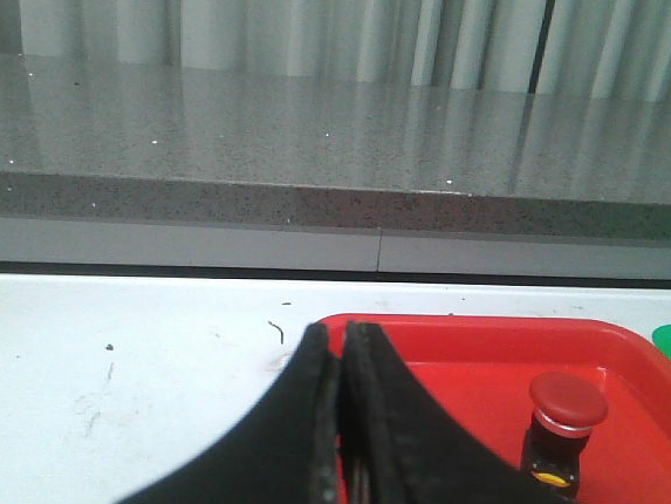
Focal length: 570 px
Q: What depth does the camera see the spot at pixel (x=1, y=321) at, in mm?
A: Approximately 455mm.
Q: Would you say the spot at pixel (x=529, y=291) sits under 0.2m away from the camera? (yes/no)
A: No.
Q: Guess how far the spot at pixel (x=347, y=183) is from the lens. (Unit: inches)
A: Approximately 20.8in.
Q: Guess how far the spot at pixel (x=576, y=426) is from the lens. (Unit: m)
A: Approximately 0.287m.
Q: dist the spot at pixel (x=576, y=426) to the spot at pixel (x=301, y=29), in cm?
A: Approximately 94.1cm.
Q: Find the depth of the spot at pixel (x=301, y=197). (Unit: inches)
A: Approximately 20.3in.
